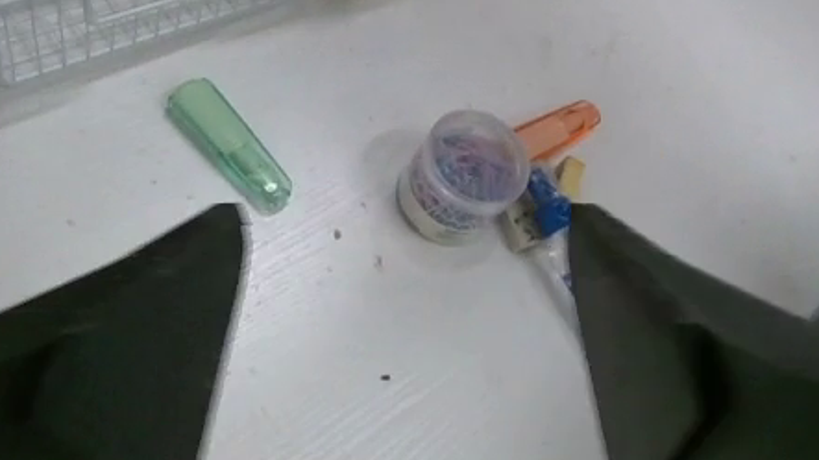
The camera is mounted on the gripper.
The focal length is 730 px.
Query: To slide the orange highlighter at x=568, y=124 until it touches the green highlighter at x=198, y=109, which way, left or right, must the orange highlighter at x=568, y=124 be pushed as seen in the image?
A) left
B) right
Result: A
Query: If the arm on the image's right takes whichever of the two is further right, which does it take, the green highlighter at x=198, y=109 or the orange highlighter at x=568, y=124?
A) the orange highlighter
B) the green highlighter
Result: A
